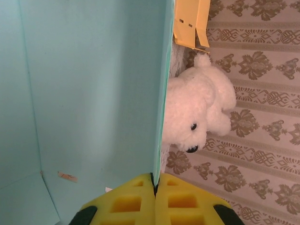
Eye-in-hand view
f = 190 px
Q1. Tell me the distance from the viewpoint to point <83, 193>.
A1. About 18.2 centimeters.

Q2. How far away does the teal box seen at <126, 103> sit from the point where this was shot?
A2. About 13.8 centimeters.

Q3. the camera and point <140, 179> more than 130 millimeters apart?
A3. No.

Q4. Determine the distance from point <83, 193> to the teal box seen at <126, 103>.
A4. About 10.8 centimeters.

